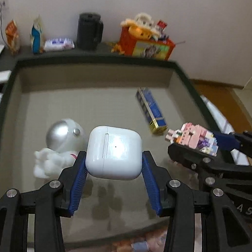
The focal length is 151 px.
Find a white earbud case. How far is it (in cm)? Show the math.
Location: (113, 152)
Endpoints: (87, 150), (142, 156)
Apparent size = √((142 − 87)² + (156 − 150)²) = 55 px
Actual size ≈ 4.0 cm
Depth = focal length × actual size / apparent size = 151 × 4.0 / 55 = 11.0 cm
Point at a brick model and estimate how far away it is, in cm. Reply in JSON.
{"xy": [195, 140], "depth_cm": 14.9}
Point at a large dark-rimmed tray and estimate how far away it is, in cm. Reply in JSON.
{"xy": [2, 112], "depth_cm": 14.0}
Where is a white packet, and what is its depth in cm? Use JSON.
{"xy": [59, 44], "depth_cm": 83.1}
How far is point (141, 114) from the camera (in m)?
0.234
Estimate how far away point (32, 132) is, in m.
0.180
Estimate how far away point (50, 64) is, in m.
0.206
